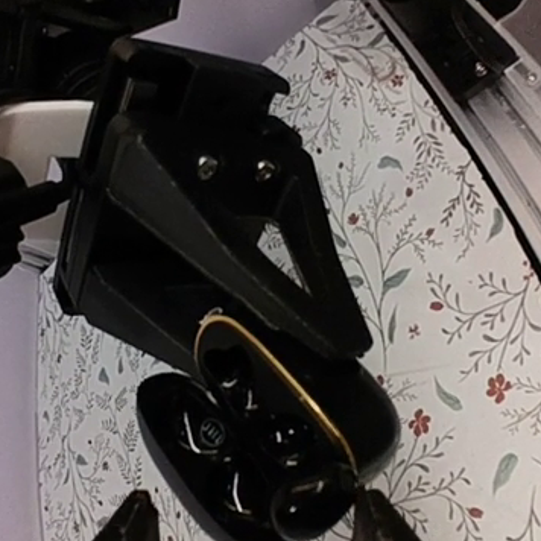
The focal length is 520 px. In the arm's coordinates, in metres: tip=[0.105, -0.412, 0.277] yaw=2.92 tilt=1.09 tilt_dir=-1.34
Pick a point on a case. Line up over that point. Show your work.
Case: pixel (221, 447)
Spot straight below the gripper: (261, 512)
Offset right in the picture: about -0.019 m
Offset up in the picture: about 0.015 m
Picture right, in the arm's axes = (cos(yaw), sin(yaw)) = (cos(2.92), sin(2.92)) = (-0.976, 0.220)
Picture up, in the arm's axes = (-sin(yaw), cos(yaw)) = (-0.220, -0.976)
Move = offset right * picture right + offset up * picture up = -0.019 * (-0.976, 0.220) + 0.015 * (-0.220, -0.976) = (0.015, -0.019) m
Goal = tip + move = (0.105, -0.412) + (0.015, -0.019) = (0.120, -0.431) m
Distance to move = sqrt(0.015^2 + (-0.019)^2) = 0.024 m
Lined up before the move (within 0.02 m)? 0.024 >= 0.02, so no
